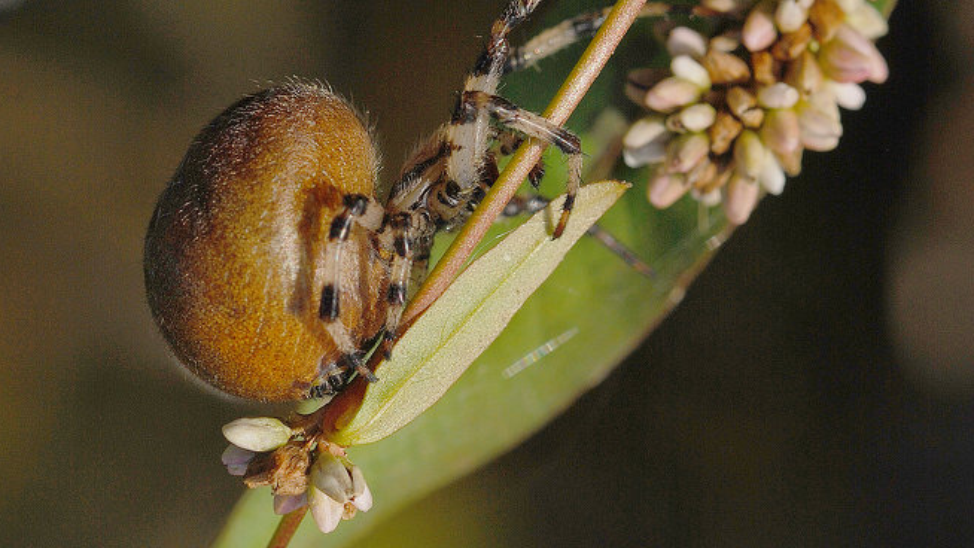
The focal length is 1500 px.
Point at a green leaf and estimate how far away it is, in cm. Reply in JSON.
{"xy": [471, 316], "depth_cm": 6.4}
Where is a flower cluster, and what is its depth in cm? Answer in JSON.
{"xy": [764, 61], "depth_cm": 6.8}
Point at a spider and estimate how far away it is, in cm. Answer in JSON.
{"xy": [319, 218], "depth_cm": 7.0}
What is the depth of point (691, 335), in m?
0.10
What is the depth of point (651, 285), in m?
0.08
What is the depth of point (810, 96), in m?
0.07
